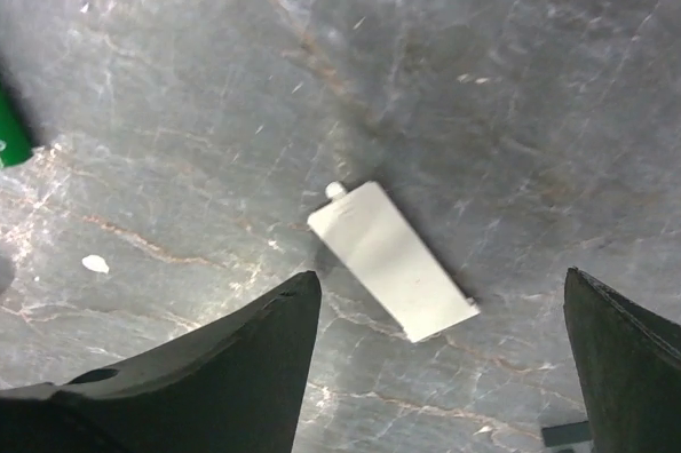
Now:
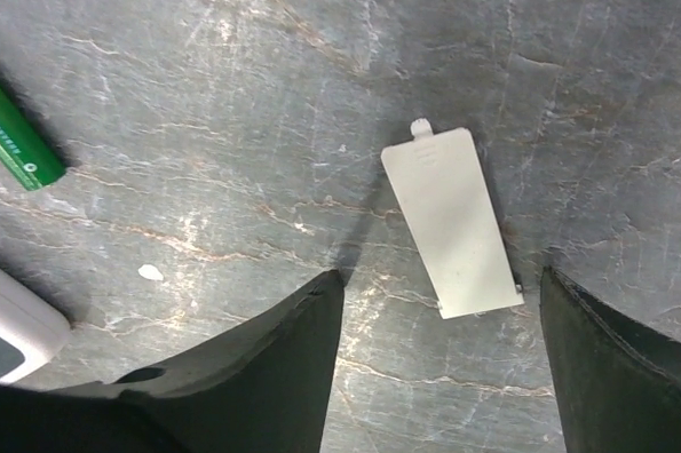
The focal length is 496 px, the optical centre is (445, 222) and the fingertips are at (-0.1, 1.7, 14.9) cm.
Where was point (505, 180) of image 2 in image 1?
[472, 234]
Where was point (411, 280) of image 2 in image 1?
[366, 305]
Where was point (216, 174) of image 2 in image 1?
[202, 183]
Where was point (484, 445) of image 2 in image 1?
out of view
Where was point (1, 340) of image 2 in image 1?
out of view
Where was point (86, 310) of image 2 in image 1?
[1, 291]
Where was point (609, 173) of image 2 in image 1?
[557, 242]
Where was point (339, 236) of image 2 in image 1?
[308, 257]
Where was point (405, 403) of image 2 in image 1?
[327, 413]
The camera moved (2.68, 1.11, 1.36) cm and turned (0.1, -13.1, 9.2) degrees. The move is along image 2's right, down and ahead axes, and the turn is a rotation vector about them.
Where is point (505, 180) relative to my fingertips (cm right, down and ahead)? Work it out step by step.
Match in image 1: (472, 234)
Lens distortion: small
With the camera's turn undone = (472, 234) rotated by (-0.1, 13.1, -9.2) degrees = (590, 221)
Parallax in x = 590 − 505 = 85 px
Pixels from centre = 590 − 445 = 145 px
Depth = (focal length × move right − pixels from centre × move ahead) ÷ parallax = (496 × 2.68 − 145 × 1.36) ÷ 85 = (1329.28 − 197.2) ÷ 85 = 1132.08 ÷ 85 = 13.3 cm
Right of the camera = (x − centre x) × depth ÷ focal length = (505 − 445) × 13.3 ÷ 496 = 1.6 cm
Down from the camera = (y − centre y) × depth ÷ focal length = (180 − 222) × 13.3 ÷ 496 = -1.1 cm
From the fingertips = (right, down, depth) − fingertips = (1.6, -1.1, 13.3) − (-0.1, 1.7, 14.9) = (1.7, -2.8, -1.6) cm
Would the fingertips close on that exact spot? no
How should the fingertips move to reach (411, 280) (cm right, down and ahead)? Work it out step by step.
Match in image 1: (366, 305)
Lens distortion: small
With the camera's turn undone = (366, 305) rotated by (-0.1, 13.1, -9.2) degrees = (494, 308)
Parallax in x = 494 − 411 = 83 px
Pixels from centre = 494 − 445 = 49 px
Depth = (focal length × move right − pixels from centre × move ahead) ÷ parallax = (496 × 2.68 − 49 × 1.36) ÷ 83 = (1329.28 − 66.64) ÷ 83 = 1262.64 ÷ 83 = 15.2 cm
Right of the camera = (x − centre x) × depth ÷ focal length = (411 − 445) × 15.2 ÷ 496 = -1.0 cm
Down from the camera = (y − centre y) × depth ÷ focal length = (280 − 222) × 15.2 ÷ 496 = 1.8 cm
From the fingertips = (right, down, depth) − fingertips = (-1.0, 1.8, 15.2) − (-0.1, 1.7, 14.9) = (-0.9, 0.1, 0.3) cm
Would the fingertips close on that exact spot? yes
